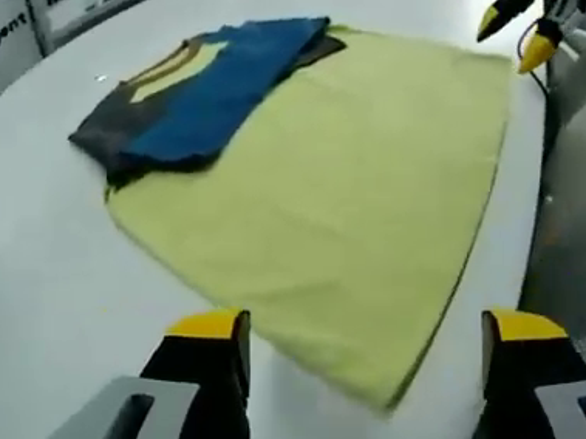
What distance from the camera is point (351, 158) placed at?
0.223 meters

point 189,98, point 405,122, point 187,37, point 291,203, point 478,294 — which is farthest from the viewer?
point 187,37

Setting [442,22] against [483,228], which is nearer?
[483,228]

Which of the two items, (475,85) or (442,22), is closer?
(475,85)

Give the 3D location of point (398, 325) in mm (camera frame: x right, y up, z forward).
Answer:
(48, -53, 148)

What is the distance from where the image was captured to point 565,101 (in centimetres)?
22.4

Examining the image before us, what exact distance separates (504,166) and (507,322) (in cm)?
15.1

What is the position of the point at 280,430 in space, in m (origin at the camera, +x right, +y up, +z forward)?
(-0.012, -0.096, 0.127)

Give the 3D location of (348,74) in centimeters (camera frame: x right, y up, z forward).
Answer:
(5.1, 14.2, 29.9)

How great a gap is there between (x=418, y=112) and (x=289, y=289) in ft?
0.585

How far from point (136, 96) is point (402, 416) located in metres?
0.393

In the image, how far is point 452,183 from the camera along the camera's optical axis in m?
0.194

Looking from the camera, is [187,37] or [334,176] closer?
[334,176]

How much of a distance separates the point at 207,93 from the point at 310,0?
1.176 ft

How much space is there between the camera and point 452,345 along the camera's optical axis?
0.443 ft

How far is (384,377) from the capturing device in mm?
134

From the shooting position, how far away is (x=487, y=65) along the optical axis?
28.3 centimetres

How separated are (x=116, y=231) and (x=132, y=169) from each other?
0.197 ft

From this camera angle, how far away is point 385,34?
0.360m

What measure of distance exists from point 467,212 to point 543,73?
0.821 feet

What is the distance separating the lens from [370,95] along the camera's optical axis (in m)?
0.271

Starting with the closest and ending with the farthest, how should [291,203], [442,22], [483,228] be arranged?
[483,228], [291,203], [442,22]

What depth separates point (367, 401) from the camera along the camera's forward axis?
12.9 centimetres
